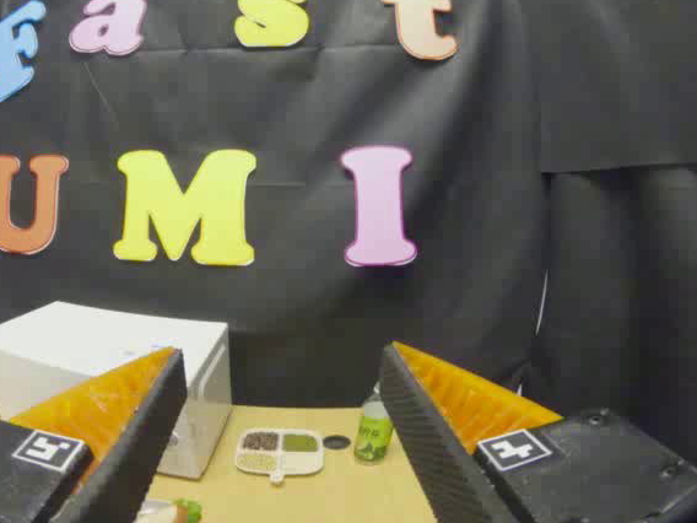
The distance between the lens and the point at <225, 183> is 884 millimetres.
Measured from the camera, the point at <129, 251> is 872 millimetres away.
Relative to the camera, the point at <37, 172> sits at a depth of 782 millimetres.
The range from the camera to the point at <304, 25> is 813 millimetres.
